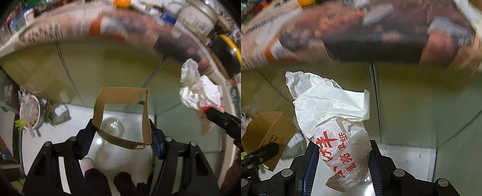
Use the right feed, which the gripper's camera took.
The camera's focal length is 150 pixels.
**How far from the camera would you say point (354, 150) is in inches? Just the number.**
4.1

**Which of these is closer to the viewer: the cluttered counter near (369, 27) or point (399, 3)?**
cluttered counter near (369, 27)

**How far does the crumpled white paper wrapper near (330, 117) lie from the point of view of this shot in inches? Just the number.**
3.9

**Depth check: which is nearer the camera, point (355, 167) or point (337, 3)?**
point (355, 167)

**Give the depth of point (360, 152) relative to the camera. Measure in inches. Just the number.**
4.2

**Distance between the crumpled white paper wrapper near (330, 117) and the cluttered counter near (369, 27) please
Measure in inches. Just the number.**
7.0

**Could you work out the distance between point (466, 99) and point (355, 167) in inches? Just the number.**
13.4

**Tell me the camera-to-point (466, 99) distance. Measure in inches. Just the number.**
12.2

